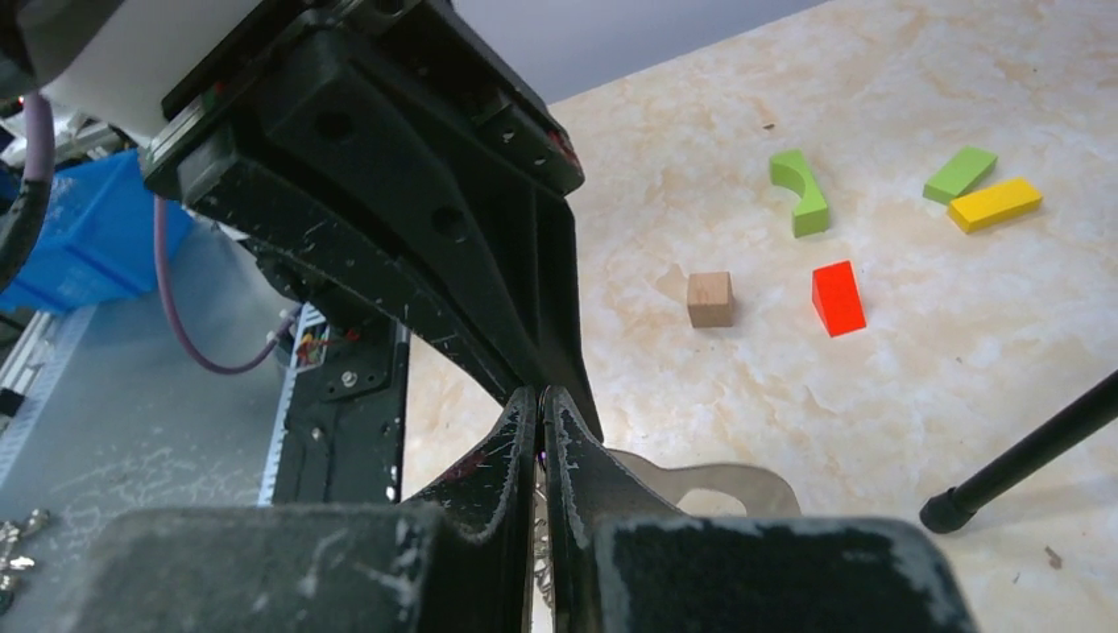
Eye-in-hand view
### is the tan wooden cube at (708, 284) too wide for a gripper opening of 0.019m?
Yes

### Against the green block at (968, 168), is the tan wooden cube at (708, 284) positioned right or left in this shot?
Left

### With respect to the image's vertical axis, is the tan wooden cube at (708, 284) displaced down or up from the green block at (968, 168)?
Down

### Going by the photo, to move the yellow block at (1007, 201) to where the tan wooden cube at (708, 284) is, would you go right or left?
Left

